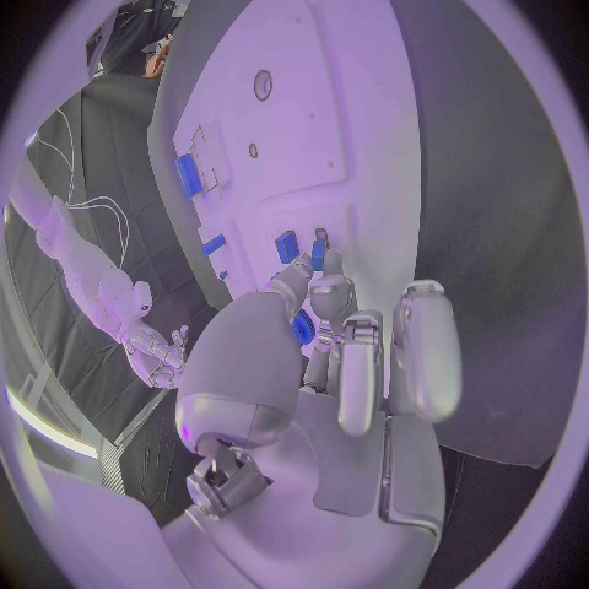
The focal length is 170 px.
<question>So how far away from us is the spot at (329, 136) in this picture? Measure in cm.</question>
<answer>It's 9.3cm away.</answer>
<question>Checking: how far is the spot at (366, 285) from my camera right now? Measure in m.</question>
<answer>I'd say 0.144m.</answer>
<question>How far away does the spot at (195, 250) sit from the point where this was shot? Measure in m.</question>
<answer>The spot at (195, 250) sits about 0.460m away.</answer>
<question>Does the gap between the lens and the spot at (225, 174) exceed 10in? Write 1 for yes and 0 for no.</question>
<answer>0</answer>
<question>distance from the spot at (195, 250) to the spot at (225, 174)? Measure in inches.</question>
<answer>Close to 14.4in.</answer>
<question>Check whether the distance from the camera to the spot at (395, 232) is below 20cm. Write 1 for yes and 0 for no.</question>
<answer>1</answer>
